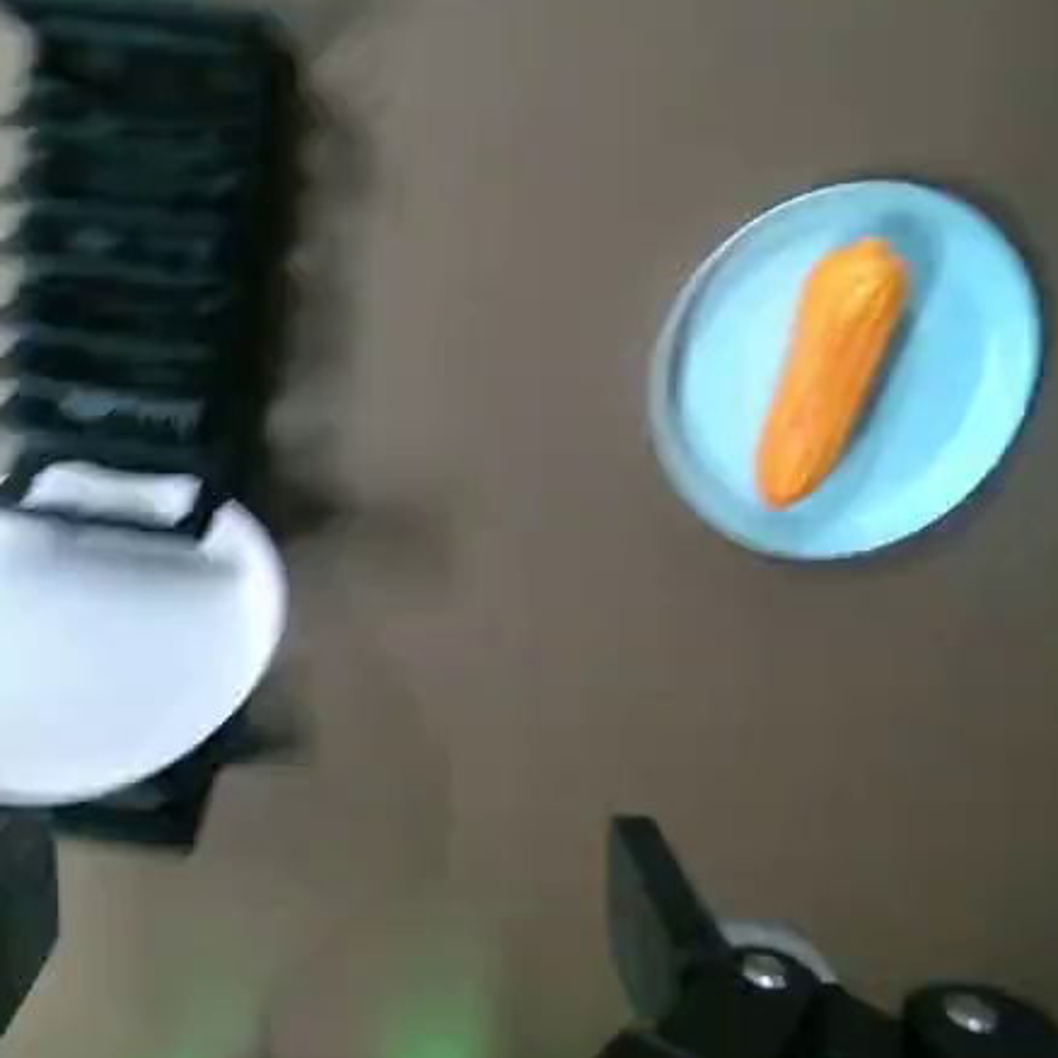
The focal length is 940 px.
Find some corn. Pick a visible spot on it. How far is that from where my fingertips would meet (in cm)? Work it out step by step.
Where the fingertips would meet: at (338, 824), depth ≈ 15.6 cm
Corn: at (832, 368), depth ≈ 44.3 cm
Ahead = object depth - fingertip depth = 44.3 - 15.6 = 28.7 cm
Right of the fingertips ≈ 21.9 cm
Down from the fingertips ≈ -11.6 cm
Total distance = sqrt(ahead^2 + right^2 + down^2) = sqrt(28.7^2 + 21.9^2 + (-11.6)^2) = 37.9 cm
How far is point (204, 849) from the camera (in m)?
0.579
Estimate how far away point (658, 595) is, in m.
0.518
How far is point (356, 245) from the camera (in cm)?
46.3
